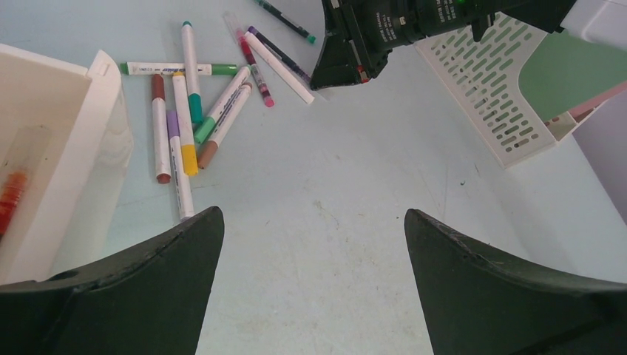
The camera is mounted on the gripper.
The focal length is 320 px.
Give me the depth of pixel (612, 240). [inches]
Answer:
About 21.8 in.
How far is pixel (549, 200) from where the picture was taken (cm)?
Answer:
That's 53.2 cm.
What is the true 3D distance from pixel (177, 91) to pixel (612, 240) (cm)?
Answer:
Looks like 73.3 cm.
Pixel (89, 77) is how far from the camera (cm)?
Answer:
Approximately 16.6 cm.
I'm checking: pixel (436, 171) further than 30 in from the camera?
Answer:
No
